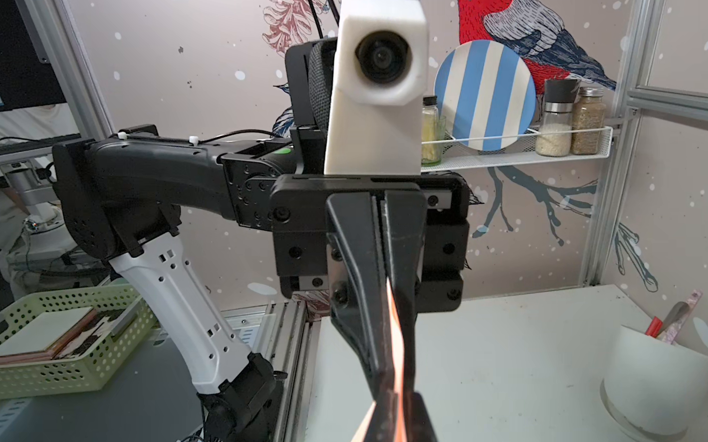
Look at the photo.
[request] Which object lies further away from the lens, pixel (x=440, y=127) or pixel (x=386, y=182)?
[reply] pixel (x=440, y=127)
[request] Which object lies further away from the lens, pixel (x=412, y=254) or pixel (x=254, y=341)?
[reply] pixel (x=254, y=341)
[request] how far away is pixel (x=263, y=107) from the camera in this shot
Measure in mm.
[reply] 670 millimetres
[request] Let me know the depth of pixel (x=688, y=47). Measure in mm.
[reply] 514 millimetres
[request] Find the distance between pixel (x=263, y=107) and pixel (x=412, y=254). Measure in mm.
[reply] 611 millimetres
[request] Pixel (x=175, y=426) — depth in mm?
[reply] 599 millimetres
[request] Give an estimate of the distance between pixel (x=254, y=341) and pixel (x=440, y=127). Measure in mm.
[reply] 557 millimetres
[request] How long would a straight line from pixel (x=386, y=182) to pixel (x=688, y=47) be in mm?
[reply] 718 millimetres
